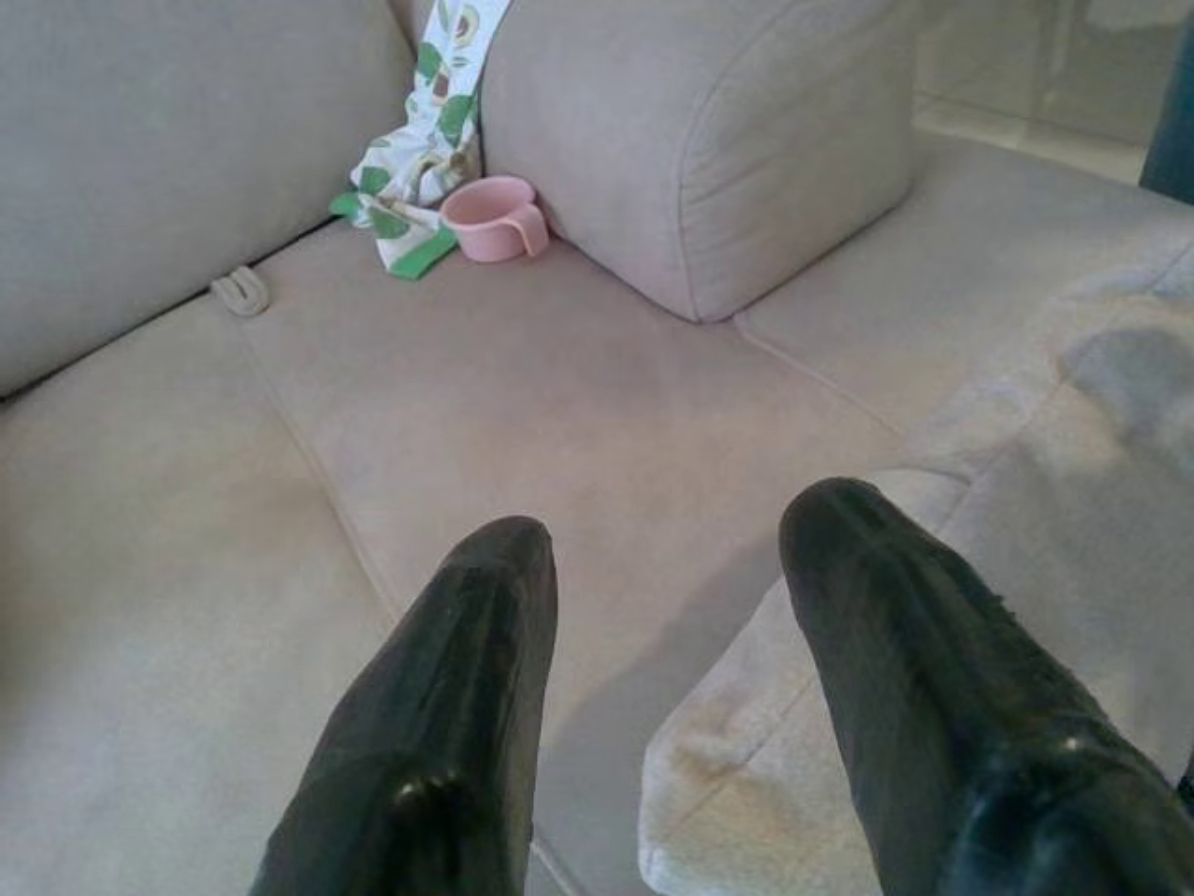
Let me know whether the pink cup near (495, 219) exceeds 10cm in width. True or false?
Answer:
false
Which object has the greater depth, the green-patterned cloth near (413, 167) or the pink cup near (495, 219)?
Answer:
the green-patterned cloth
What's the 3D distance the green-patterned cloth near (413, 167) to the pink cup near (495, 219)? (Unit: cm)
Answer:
approx. 15.3cm
